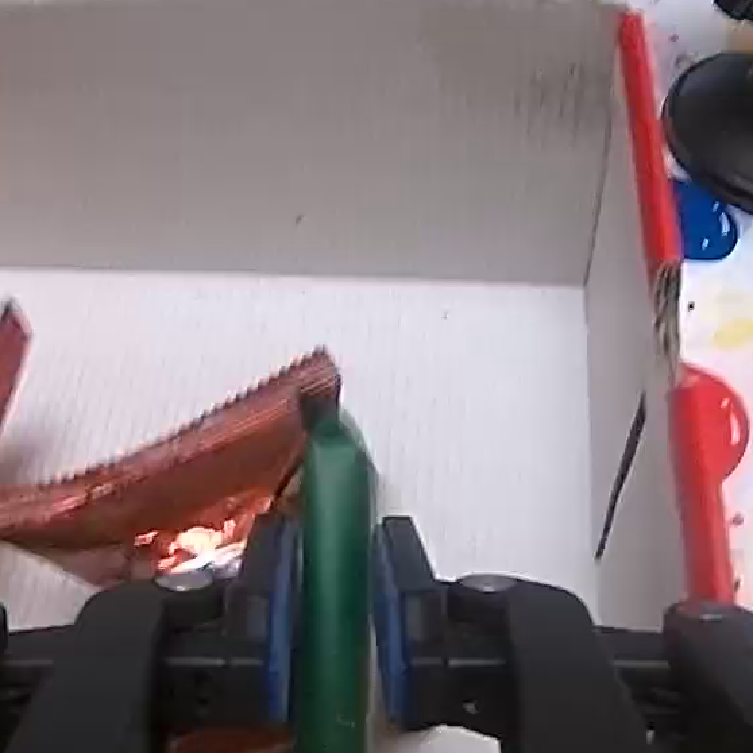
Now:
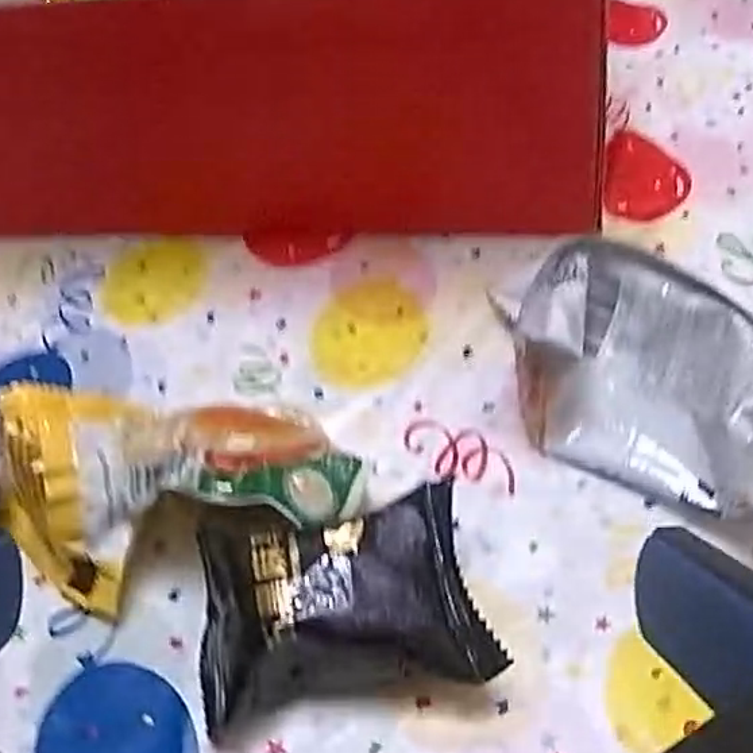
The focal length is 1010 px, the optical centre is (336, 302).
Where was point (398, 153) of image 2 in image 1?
out of view
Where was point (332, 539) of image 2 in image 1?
out of view
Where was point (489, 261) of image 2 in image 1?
out of view
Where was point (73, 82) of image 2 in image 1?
out of view
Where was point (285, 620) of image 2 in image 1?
out of view
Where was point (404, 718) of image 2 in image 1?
out of view
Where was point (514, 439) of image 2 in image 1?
out of view
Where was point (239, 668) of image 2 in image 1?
out of view
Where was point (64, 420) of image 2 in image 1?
out of view
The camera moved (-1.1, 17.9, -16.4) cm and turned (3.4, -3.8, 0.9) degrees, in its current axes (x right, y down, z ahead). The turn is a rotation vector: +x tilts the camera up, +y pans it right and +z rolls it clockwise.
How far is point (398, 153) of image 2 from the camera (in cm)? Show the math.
Same point in image 1: out of view, so can't triangulate
Depth by eye ≈ 32.4 cm
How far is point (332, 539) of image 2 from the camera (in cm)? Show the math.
Same point in image 1: out of view, so can't triangulate
Depth by eye ≈ 23.6 cm
